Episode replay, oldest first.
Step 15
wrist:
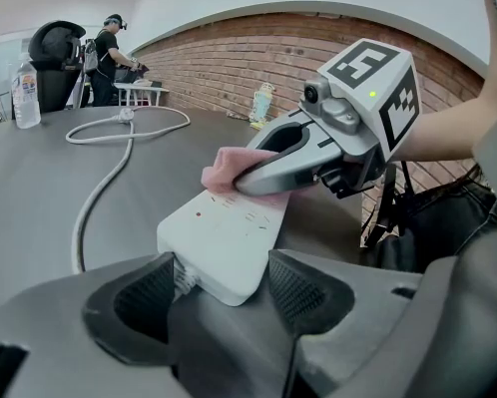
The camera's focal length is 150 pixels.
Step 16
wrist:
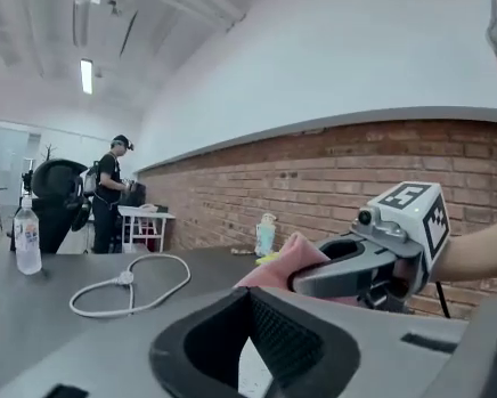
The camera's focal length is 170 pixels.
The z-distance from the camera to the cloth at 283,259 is 144 mm.
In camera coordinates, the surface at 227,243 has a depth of 1263 mm.
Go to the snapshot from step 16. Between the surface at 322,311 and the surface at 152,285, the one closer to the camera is the surface at 322,311.
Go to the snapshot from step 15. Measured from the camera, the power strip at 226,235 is 119 mm away.
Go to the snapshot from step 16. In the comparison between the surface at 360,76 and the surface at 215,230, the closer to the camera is the surface at 360,76.
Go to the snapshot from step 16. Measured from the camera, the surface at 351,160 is 720 mm away.
